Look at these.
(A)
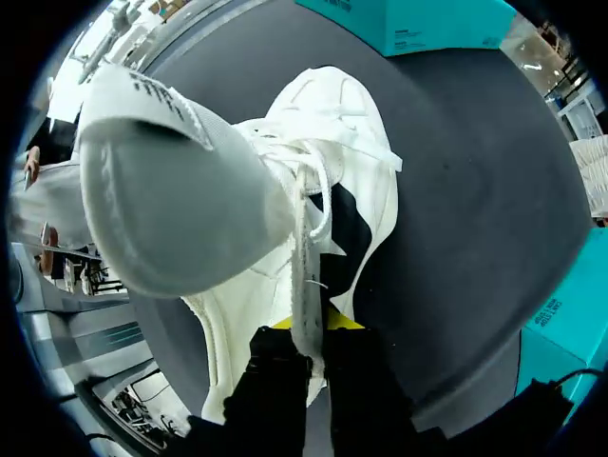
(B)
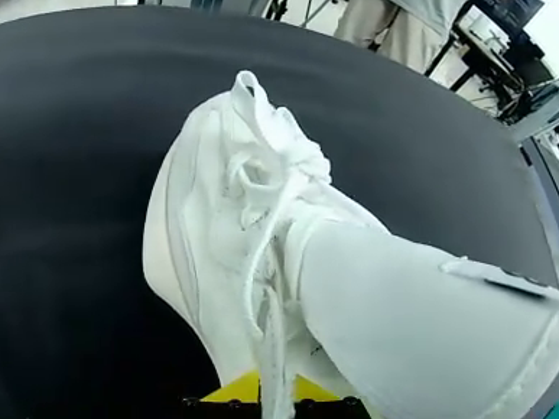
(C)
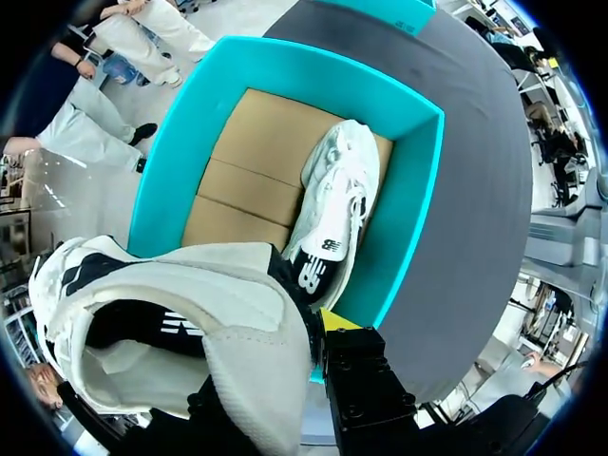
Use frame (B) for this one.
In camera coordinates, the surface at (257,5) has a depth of 68.8 cm.
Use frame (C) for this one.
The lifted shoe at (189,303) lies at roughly 6.8 cm from the camera.
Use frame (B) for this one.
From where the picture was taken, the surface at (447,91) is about 54.5 cm away.
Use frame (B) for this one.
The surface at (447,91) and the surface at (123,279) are 65.9 cm apart.
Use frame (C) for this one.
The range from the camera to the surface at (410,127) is 23.5 cm.
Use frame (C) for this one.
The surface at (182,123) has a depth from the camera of 17.9 cm.
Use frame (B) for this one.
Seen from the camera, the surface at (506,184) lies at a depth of 46.6 cm.
